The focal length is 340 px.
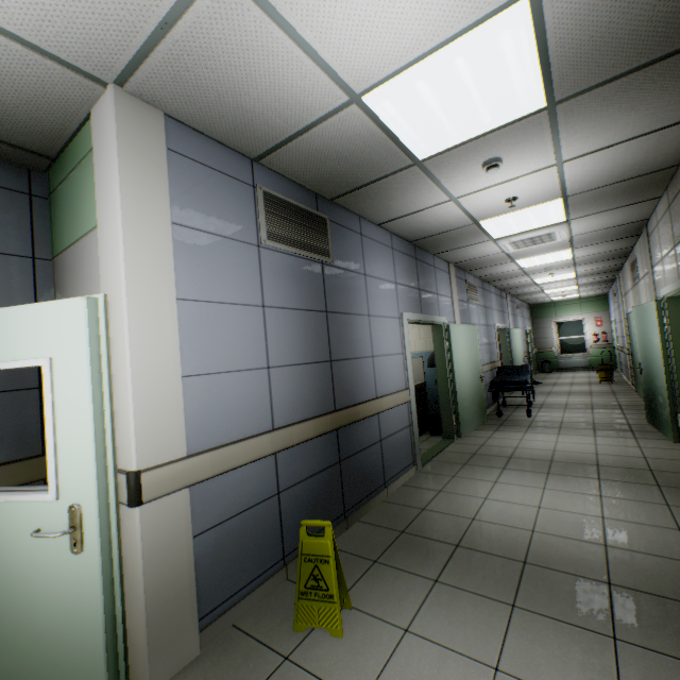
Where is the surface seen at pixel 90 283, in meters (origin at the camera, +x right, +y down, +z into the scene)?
(-1.61, -0.37, 2.20)

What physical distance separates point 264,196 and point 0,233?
1883 millimetres

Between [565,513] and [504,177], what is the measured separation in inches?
130

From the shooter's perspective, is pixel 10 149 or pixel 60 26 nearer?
pixel 60 26

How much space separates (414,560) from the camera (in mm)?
2689

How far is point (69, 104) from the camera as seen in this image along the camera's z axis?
79.5 inches

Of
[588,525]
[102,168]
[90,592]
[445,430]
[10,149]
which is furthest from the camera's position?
[445,430]

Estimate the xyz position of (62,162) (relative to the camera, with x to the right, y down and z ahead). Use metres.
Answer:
(-2.03, -1.30, 2.48)

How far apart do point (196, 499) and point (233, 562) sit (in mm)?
551

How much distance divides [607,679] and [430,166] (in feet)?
11.6

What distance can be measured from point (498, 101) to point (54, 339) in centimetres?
302

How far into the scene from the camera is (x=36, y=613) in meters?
1.62

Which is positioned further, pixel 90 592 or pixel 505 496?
pixel 505 496

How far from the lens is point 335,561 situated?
2.11 meters

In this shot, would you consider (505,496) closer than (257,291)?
No

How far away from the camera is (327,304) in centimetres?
339

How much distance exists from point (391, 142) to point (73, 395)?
2680mm

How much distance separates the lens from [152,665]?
70.4 inches

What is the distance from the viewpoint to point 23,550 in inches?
64.6

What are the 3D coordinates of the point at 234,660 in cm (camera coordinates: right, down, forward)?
(-60, 182, 193)

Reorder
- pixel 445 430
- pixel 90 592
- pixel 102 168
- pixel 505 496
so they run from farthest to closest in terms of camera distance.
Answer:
1. pixel 445 430
2. pixel 505 496
3. pixel 102 168
4. pixel 90 592

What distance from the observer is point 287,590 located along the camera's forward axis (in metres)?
2.47

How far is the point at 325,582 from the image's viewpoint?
6.88 ft
